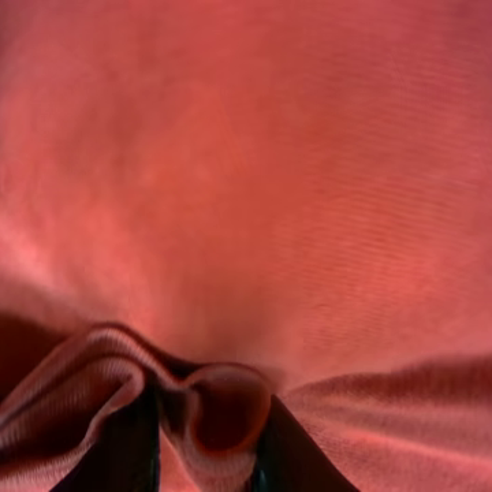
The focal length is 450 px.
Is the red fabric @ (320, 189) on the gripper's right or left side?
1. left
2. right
2.
